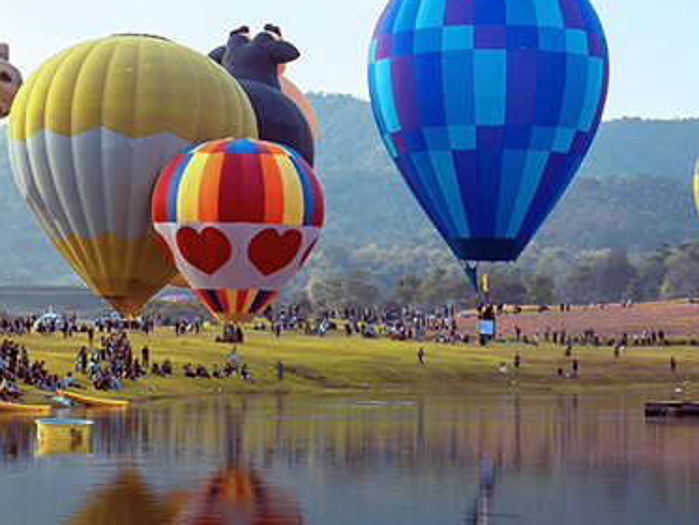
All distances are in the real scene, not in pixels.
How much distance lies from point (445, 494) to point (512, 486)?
2325mm

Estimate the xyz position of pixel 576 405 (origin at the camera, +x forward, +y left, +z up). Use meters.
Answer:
(69.47, -9.83, -6.23)

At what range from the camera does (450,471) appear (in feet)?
117

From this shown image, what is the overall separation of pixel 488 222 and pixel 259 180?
340 inches

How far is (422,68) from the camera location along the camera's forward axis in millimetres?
55235

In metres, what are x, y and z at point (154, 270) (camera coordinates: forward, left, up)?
(61.99, 7.71, -0.34)

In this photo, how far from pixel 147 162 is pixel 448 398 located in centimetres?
2293

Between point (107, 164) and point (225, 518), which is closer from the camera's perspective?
point (225, 518)

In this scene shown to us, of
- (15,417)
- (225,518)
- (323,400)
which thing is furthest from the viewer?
(323,400)

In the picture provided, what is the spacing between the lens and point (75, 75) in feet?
195

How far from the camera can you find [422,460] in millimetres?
38858

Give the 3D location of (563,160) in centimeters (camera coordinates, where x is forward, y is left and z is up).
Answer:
(5598, -749, 359)

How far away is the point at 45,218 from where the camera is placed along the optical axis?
61257 mm

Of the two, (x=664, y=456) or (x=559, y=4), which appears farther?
(x=559, y=4)

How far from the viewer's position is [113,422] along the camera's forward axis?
51064 millimetres

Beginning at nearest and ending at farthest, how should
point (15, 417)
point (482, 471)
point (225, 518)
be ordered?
point (225, 518)
point (482, 471)
point (15, 417)

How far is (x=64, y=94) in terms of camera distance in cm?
5911

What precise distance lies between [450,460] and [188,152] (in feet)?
76.3

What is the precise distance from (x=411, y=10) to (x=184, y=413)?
16632 mm

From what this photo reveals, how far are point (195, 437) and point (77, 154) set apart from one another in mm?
17714

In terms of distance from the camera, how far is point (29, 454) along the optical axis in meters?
38.3

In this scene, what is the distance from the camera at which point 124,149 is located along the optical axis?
59.0 metres

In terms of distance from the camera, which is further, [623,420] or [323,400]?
[323,400]
